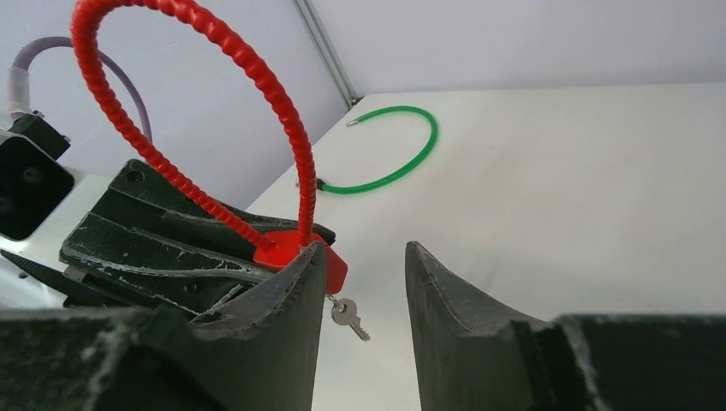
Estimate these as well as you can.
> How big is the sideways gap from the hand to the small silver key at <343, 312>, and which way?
1.1 cm to the left.
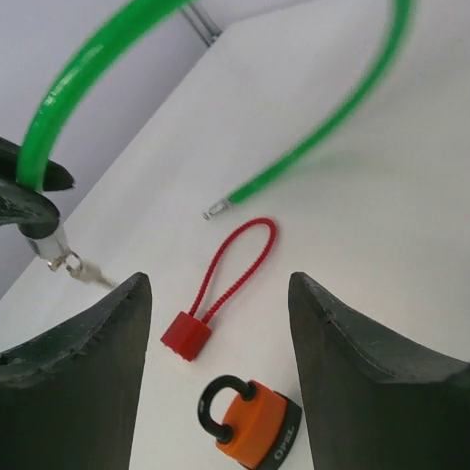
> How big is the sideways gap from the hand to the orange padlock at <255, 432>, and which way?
2.0 cm to the right.
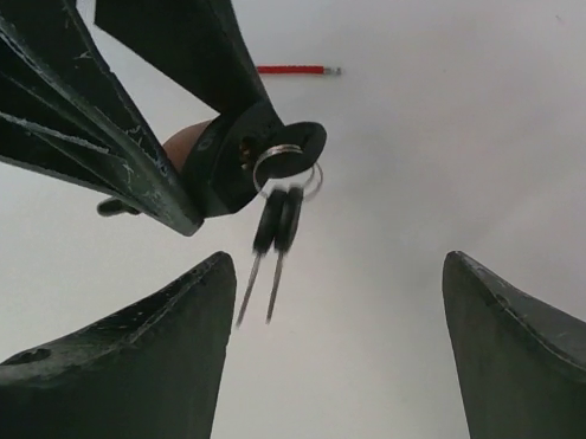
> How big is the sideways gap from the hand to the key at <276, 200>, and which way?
2.0 cm to the left.
